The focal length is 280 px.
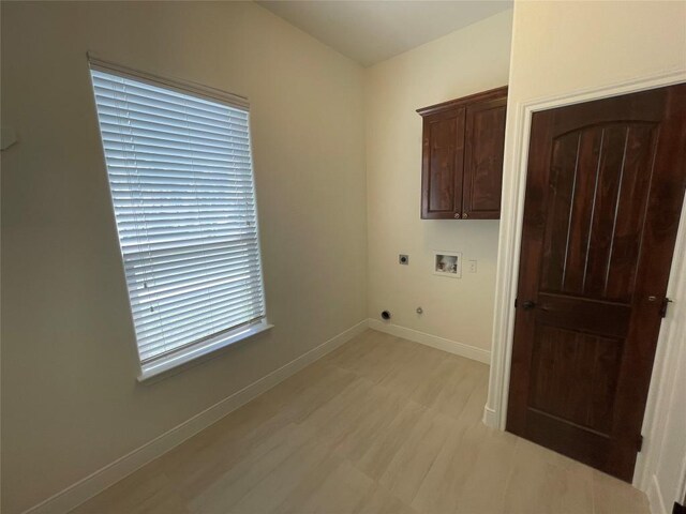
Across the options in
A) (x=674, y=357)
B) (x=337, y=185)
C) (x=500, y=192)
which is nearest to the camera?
(x=674, y=357)

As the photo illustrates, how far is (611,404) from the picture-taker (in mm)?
1521

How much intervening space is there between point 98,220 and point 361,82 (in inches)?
104

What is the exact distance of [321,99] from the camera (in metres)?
2.53

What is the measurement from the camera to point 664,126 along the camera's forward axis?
1256 mm

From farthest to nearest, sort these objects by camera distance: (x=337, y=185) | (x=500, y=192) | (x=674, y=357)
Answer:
(x=337, y=185), (x=500, y=192), (x=674, y=357)

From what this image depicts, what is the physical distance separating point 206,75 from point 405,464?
266 cm

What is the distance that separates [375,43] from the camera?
8.31 feet

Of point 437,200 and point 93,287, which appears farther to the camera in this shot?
point 437,200

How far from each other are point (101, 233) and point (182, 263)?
438mm

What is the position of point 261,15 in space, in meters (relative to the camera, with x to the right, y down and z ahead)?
(-0.58, -1.72, 2.02)

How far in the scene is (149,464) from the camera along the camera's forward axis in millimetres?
1713

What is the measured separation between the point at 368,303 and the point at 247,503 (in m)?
2.26

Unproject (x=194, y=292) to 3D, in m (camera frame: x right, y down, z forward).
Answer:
(-0.98, 0.24, 1.87)

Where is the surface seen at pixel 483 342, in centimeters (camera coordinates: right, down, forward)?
(132, 80, 265)

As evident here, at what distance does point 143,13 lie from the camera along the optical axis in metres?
1.51

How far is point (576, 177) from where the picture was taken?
1470mm

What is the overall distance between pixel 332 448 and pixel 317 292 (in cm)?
130

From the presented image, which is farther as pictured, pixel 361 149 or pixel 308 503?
pixel 361 149

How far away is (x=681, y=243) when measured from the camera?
126 cm

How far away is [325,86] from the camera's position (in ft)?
8.39

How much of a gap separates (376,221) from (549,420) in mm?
2219

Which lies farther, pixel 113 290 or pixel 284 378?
pixel 284 378
